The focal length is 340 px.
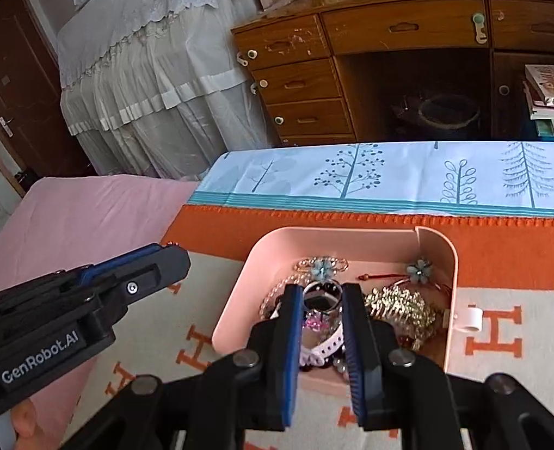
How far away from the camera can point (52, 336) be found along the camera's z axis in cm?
8.3

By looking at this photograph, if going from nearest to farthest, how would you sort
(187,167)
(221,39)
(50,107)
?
(221,39) < (187,167) < (50,107)

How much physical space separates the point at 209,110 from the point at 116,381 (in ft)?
3.76

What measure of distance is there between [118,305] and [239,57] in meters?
1.16

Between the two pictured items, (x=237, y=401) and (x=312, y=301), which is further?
(x=312, y=301)

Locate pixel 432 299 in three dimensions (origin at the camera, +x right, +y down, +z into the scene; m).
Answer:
(0.121, 0.060, 0.238)

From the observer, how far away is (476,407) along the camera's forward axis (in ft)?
0.19

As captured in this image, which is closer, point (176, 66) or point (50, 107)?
point (176, 66)

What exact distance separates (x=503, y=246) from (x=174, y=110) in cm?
135.3

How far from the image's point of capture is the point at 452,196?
0.30 m

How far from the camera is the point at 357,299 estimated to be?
4.17 inches

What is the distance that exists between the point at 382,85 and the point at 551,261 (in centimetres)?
120.8

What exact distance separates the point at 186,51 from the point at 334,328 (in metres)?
1.14

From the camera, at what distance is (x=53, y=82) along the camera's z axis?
2402mm

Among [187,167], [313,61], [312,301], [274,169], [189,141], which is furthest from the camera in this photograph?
[187,167]

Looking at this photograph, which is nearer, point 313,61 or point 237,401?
point 237,401

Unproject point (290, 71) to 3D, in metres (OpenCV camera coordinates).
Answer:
(0.035, -0.523, 1.055)

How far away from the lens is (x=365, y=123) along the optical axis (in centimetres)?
119.7

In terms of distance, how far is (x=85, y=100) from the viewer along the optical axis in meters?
1.60

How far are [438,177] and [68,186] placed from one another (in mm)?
1328

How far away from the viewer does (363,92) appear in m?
1.14

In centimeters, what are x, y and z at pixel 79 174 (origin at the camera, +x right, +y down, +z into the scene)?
(-196.4, -45.8, 283.4)

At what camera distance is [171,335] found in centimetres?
32.8
